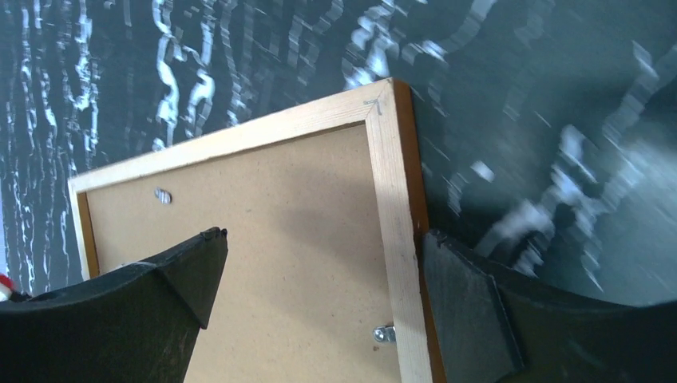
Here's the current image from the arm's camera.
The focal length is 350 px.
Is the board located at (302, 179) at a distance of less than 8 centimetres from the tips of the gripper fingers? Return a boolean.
True
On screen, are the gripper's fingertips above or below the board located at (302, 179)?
Below
